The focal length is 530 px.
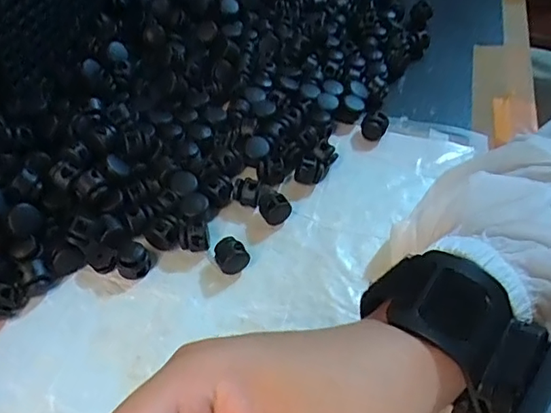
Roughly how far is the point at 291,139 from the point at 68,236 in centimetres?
14.2

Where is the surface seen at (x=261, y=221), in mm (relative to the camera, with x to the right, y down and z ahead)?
(-8, 9, 304)

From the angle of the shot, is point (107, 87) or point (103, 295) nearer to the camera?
point (103, 295)

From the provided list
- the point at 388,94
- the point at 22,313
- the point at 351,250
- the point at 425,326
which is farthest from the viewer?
the point at 388,94

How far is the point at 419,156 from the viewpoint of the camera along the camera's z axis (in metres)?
0.350

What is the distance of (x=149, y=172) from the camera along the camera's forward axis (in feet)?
1.015

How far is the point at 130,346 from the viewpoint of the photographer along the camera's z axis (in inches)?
10.12

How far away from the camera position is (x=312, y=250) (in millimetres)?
298

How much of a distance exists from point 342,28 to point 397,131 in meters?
0.104

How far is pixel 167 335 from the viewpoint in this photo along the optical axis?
260mm

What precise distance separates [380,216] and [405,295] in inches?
4.71

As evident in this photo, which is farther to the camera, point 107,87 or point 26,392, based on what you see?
point 107,87

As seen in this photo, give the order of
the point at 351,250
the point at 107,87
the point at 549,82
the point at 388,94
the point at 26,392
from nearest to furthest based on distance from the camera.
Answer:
the point at 26,392, the point at 351,250, the point at 107,87, the point at 388,94, the point at 549,82

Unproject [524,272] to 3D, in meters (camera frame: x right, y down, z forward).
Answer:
(0.101, 0.027, 0.217)

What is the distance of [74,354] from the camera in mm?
252

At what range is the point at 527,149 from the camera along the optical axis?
27.3 centimetres

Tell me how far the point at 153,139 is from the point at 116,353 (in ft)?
0.412

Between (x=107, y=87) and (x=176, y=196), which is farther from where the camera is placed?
(x=107, y=87)

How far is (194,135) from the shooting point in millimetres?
333

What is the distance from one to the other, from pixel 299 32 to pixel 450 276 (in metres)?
0.261

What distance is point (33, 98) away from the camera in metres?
0.349

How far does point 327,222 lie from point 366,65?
0.145 meters

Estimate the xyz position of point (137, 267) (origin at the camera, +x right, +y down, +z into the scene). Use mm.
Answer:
(-71, 32, 277)
